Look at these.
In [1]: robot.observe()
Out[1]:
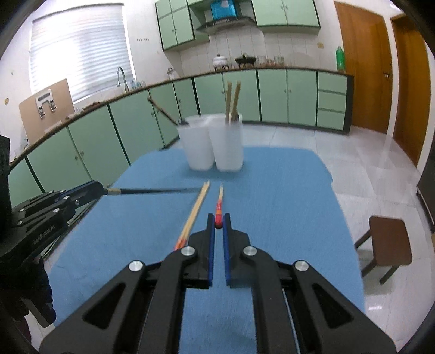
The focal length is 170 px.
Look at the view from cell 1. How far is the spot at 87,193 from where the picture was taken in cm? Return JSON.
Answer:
{"value_cm": 13.3}
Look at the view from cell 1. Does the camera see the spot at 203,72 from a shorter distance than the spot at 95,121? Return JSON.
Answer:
{"value": false}
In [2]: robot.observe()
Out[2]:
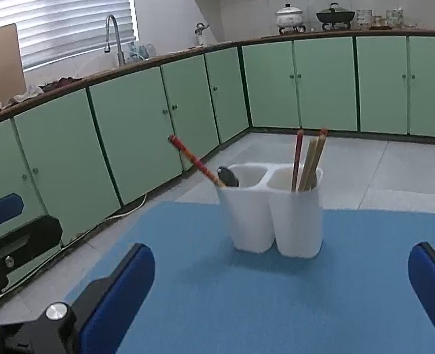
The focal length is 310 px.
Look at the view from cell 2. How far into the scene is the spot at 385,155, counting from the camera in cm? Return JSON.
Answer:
{"value_cm": 174.4}
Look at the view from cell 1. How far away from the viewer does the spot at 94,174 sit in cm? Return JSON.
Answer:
{"value_cm": 114.7}
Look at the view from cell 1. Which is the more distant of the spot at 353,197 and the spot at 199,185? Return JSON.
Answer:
{"value": "spot at 353,197"}
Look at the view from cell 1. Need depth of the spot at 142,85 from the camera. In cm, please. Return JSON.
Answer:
{"value_cm": 185.7}
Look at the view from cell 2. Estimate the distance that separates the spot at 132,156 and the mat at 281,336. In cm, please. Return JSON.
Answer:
{"value_cm": 151.9}
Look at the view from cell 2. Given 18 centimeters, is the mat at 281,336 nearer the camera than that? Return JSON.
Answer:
{"value": false}
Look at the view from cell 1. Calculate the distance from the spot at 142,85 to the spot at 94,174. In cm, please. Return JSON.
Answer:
{"value_cm": 141.7}
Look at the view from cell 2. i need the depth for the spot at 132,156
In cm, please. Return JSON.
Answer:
{"value_cm": 171.2}
